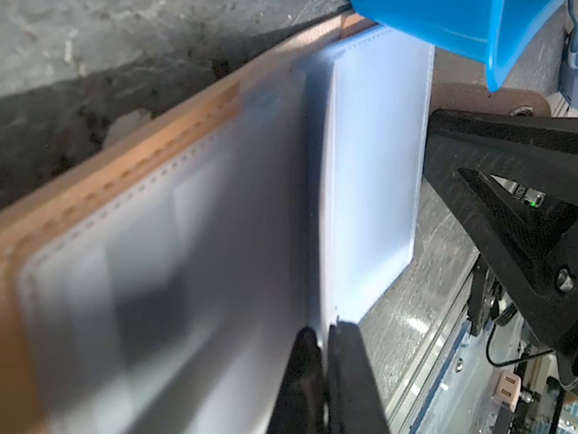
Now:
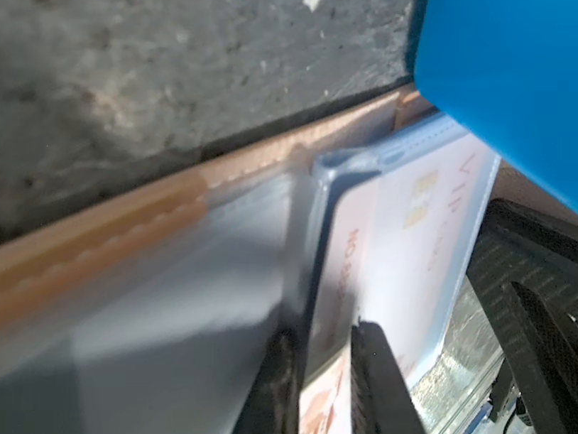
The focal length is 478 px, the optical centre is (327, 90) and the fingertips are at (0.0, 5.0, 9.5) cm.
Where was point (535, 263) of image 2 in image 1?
[473, 147]
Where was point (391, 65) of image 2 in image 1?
out of view
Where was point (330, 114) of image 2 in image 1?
[295, 33]
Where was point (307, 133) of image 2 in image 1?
[280, 47]
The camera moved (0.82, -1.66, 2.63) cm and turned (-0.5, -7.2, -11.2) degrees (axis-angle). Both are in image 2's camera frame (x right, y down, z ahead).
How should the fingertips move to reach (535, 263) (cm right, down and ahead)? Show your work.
In image 1: (473, 147)
Lens distortion: small
Without the rotation = (473, 147) rotated by (0.5, 7.2, 11.2) degrees = (527, 180)
Parallax in y = 180 - 263 = -83 px
Pixels from centre = 180 - 90 = 90 px
Depth = (focal length * move down - pixels from centre * move ahead) / parallax = (478 * (-1.66) - 90 * 2.63) / (-83) = (-793.48 - 236.7) / (-83) = -1030.18 / (-83) = 12.4 cm
Right of the camera: about 5.4 cm
Down from the camera: about 4.2 cm
Offset = (right, down, depth) - fingertips = (5.4, 4.2, 12.4) - (0.0, 5.0, 9.5) = (5.4, -0.8, 2.9) cm
Between the fingers? no
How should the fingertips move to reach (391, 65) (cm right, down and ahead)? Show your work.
In image 1: out of view, so can't triangulate
Depth by eye: about 8.9 cm
Right of the camera = (x - centre x) * depth / focal length = (391 - 327) * 8.9 / 478 = 1.2 cm
Down from the camera = (y - centre y) * depth / focal length = (65 - 90) * 8.9 / 478 = -0.5 cm
Offset = (right, down, depth) - fingertips = (1.2, -0.5, 8.9) - (0.0, 5.0, 9.5) = (1.2, -5.5, -0.6) cm
Between the fingers? no
